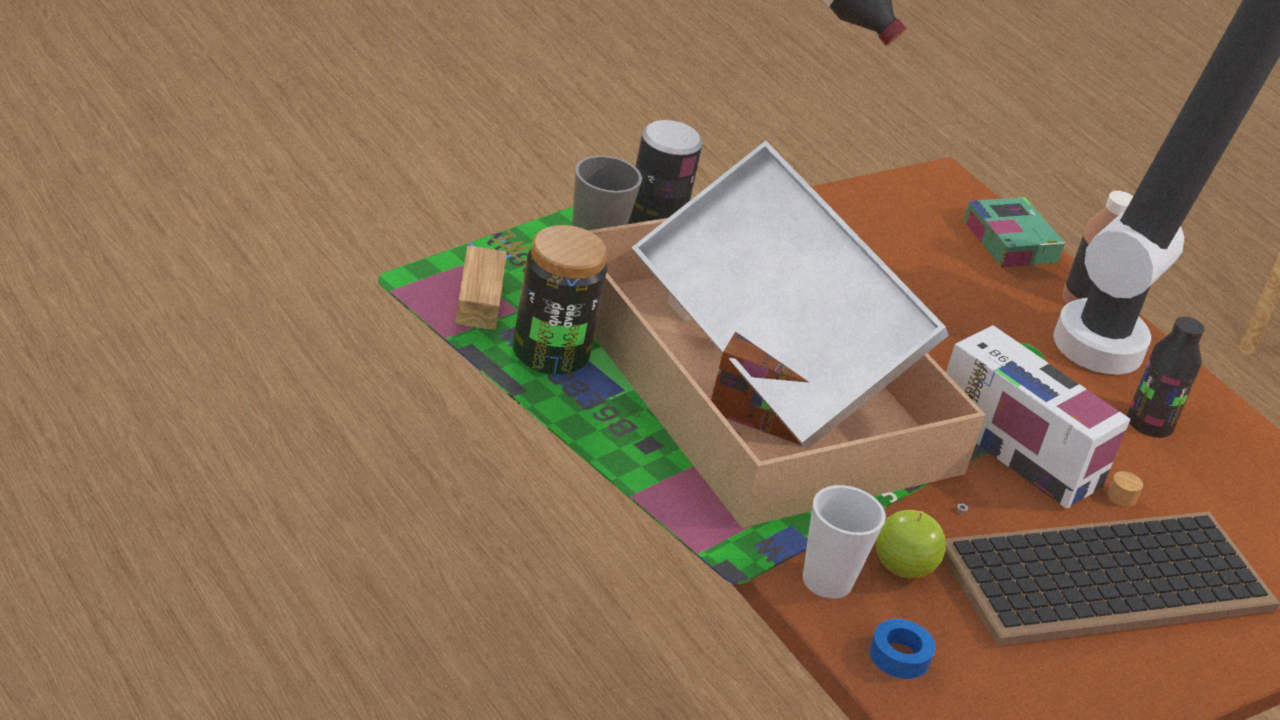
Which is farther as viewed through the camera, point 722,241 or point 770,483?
point 722,241

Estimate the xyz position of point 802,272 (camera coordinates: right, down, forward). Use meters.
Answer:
(0.159, -0.086, 2.039)

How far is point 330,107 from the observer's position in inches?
148.09

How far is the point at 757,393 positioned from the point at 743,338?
6.1 cm

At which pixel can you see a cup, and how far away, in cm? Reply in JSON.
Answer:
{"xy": [840, 539], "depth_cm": 181.7}

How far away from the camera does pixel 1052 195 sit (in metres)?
3.96

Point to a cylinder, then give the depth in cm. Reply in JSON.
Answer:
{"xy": [1125, 489], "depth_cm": 203.9}

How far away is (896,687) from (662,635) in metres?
1.05

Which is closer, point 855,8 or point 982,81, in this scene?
point 855,8

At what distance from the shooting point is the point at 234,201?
347.2 centimetres

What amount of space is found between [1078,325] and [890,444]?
382mm

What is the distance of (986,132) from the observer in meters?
4.11

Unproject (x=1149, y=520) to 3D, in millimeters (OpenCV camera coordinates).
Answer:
(494, 156, 2017)

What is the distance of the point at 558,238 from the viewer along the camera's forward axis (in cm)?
201.1

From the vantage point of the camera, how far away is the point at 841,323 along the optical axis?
200.3cm

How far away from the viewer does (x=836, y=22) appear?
14.372 ft

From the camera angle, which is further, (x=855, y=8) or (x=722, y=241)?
(x=855, y=8)

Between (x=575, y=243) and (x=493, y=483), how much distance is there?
1057 mm

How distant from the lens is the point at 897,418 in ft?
6.87
